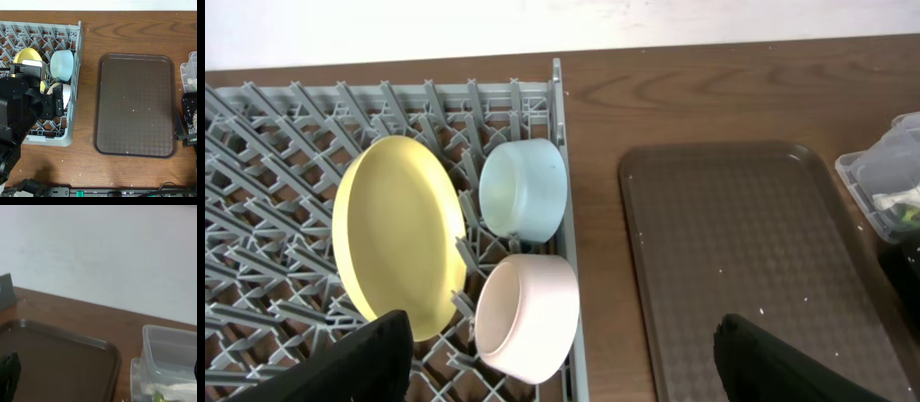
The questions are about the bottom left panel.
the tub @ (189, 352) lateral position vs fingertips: right by 17cm
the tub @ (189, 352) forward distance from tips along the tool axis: 22cm
